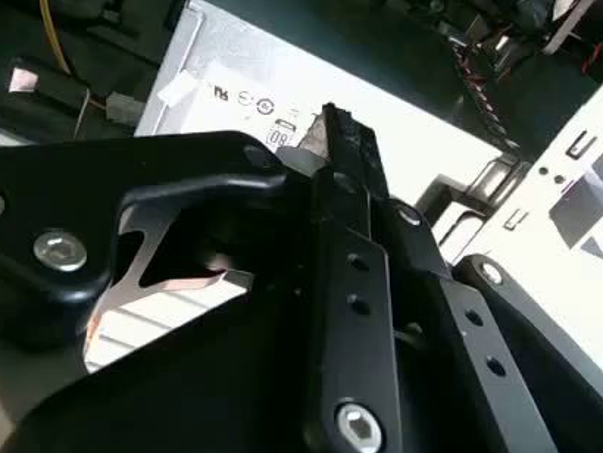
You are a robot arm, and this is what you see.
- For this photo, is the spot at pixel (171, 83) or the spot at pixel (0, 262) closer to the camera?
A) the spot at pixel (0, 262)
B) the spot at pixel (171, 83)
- A
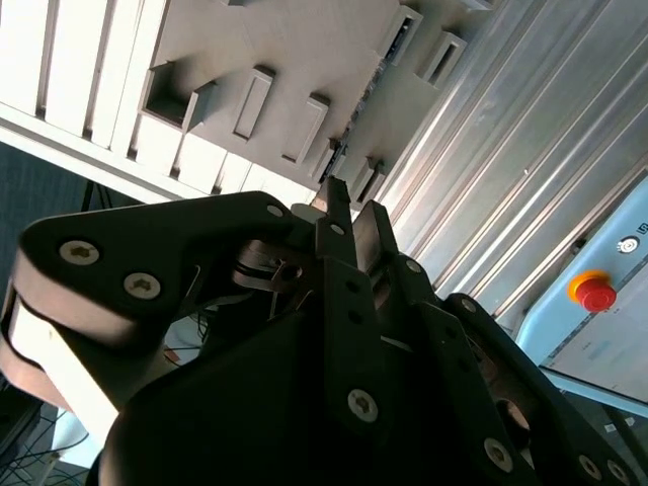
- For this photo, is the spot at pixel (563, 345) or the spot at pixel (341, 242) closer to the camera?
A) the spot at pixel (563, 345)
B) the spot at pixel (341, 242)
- B
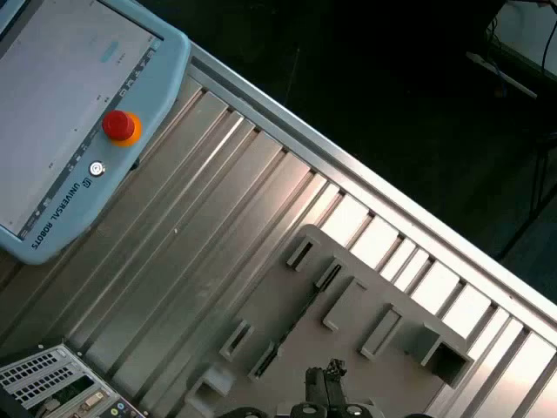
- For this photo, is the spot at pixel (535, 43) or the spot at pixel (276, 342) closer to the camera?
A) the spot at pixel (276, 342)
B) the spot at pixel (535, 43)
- A
